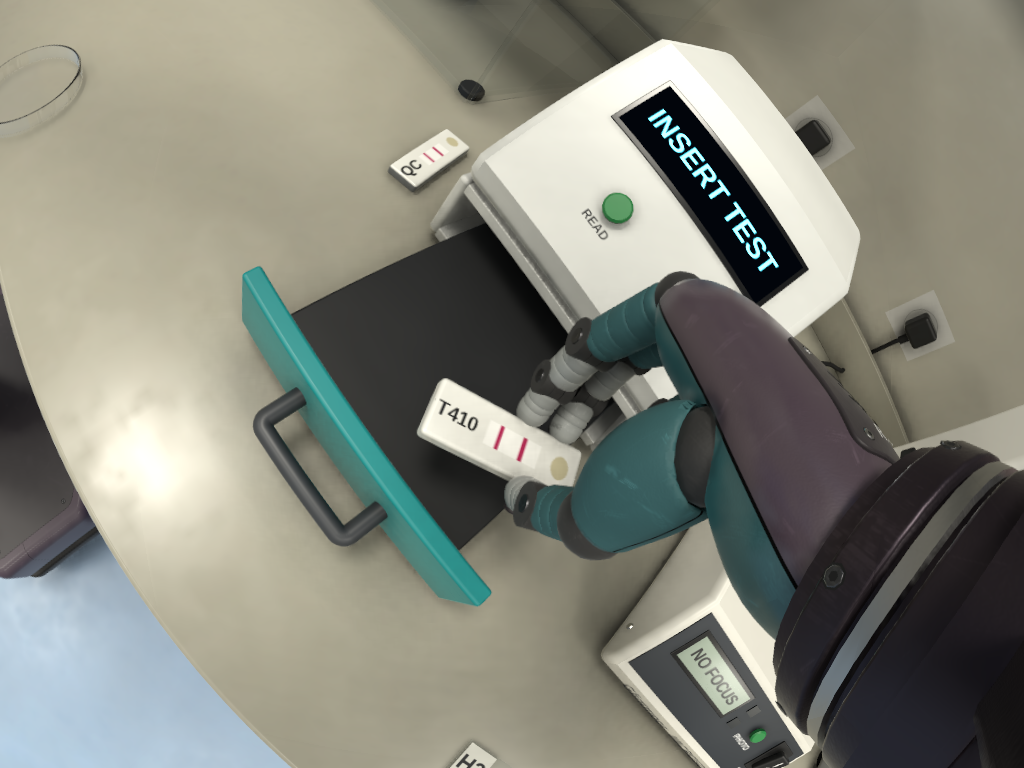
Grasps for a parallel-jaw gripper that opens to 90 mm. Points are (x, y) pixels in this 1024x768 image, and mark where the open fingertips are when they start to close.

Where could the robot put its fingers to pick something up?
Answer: [[268, 504], [372, 430]]

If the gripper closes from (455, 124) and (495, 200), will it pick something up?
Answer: No

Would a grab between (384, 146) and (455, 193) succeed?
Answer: Yes

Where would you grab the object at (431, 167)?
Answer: [[405, 142], [453, 182]]

